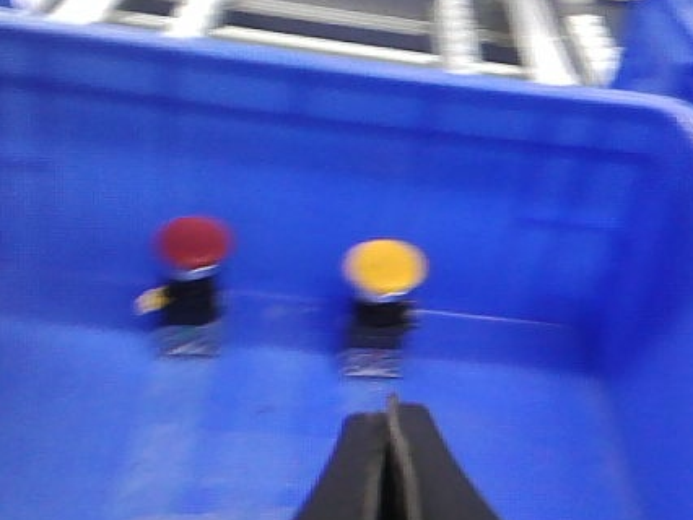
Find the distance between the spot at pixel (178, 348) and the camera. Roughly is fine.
About 443 millimetres
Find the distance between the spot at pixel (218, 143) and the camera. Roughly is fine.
About 431 millimetres
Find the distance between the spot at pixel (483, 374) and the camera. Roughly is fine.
About 453 millimetres
